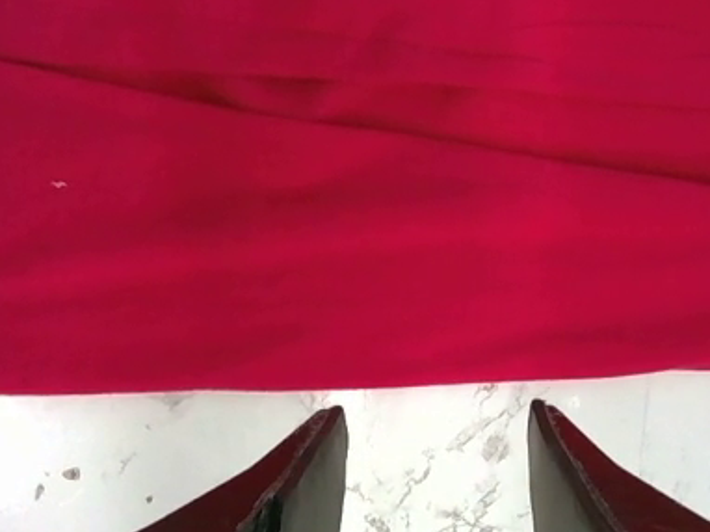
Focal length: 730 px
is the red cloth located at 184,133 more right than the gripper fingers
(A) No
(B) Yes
(A)
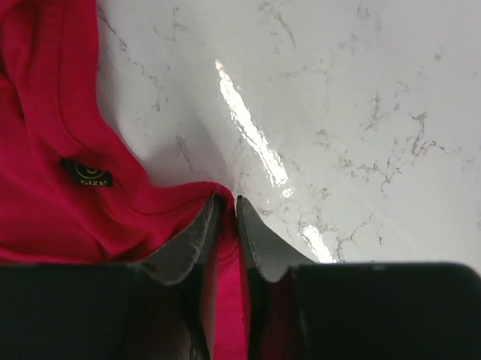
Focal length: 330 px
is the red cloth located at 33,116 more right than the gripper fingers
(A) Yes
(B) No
(B)
